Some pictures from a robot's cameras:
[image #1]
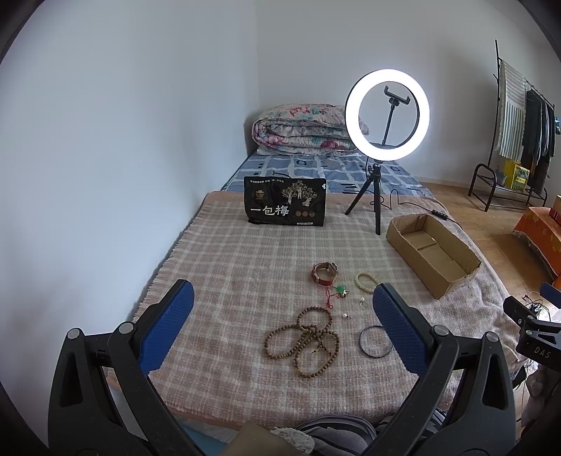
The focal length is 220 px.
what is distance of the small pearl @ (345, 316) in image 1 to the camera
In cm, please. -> About 37.2 cm.
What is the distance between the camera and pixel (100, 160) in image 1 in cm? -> About 29.1 cm.
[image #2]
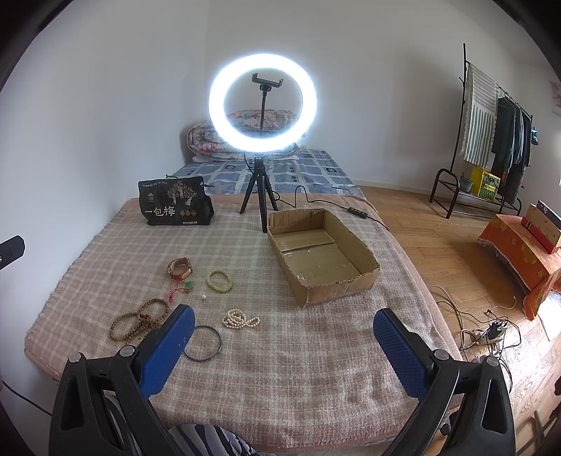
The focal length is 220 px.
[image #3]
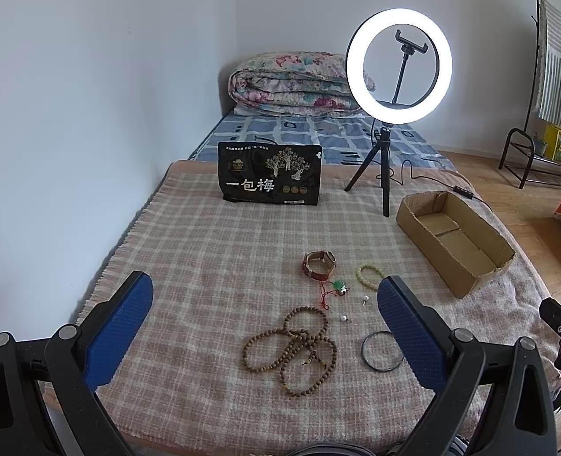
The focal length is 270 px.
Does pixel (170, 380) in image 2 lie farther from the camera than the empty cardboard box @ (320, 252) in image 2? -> No.
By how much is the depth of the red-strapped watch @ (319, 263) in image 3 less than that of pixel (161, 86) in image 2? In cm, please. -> 28.0 cm.
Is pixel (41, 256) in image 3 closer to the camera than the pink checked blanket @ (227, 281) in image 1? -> Yes.
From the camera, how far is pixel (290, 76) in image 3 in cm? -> About 117.0 cm.
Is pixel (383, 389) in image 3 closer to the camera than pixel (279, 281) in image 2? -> Yes.
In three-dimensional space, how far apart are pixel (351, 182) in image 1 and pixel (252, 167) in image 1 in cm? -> About 54.9 cm.
